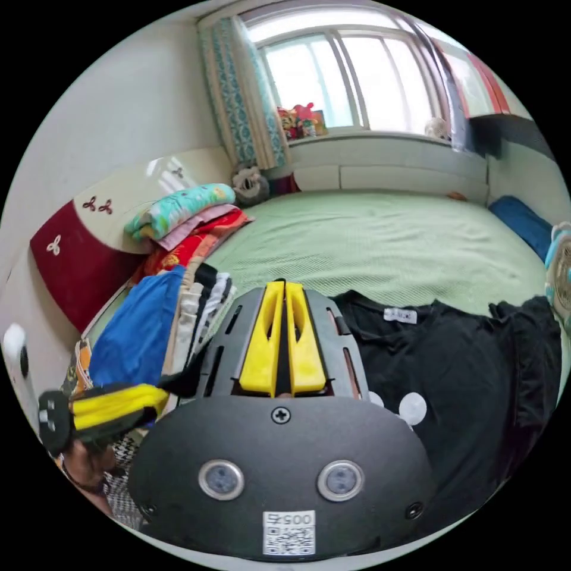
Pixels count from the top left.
Prompt: need distance the spot at column 367, row 259 to the spot at column 205, row 286
Report lengths in millimetres.
Response: approx. 394 mm

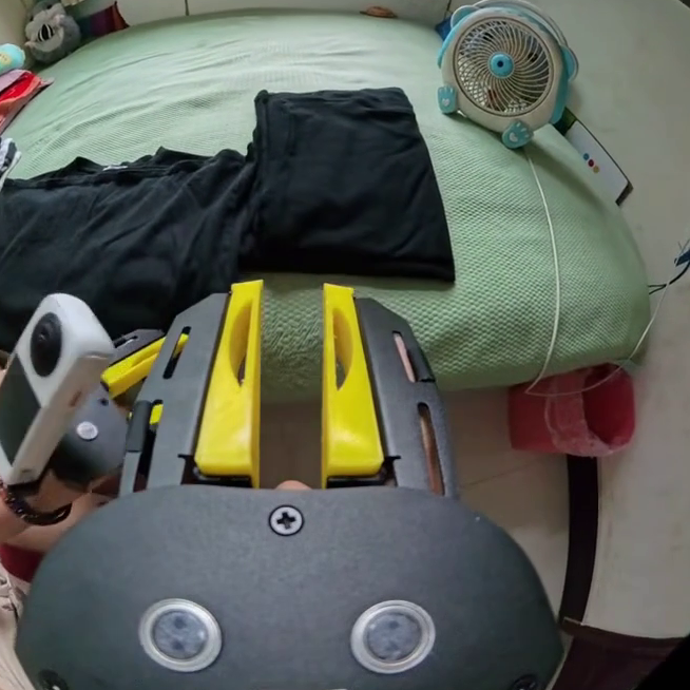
Prompt: need distance the spot at column 449, row 158 to the spot at column 106, row 180
Report lengths in millimetres.
Response: approx. 581 mm

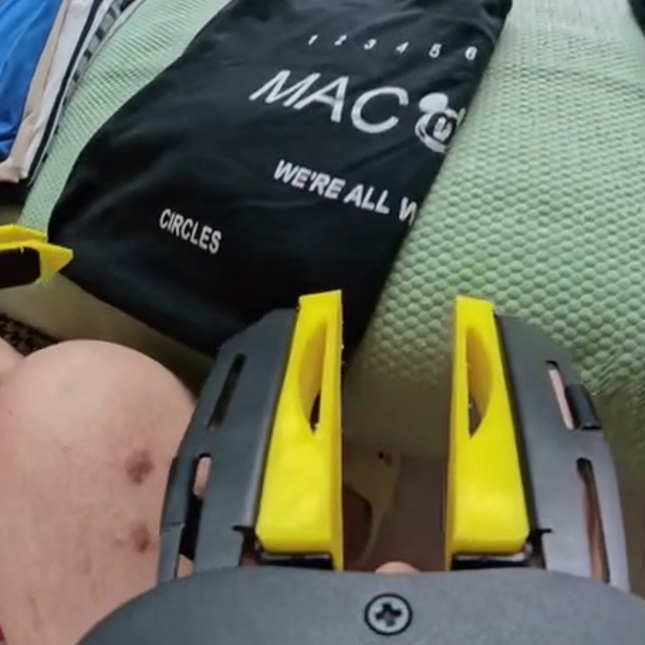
Prompt: need distance the spot at column 154, row 273 to the spot at column 293, row 201
Report lengths in millimetres.
Response: approx. 104 mm

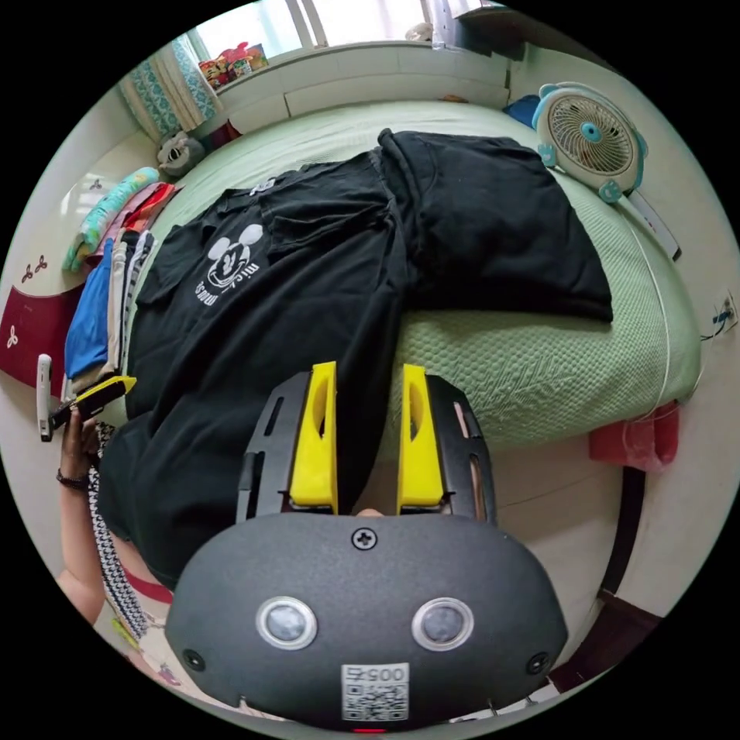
Prompt: need distance the spot at column 390, row 211 to the spot at column 447, row 348
Report lengths in millimetres.
Response: approx. 167 mm

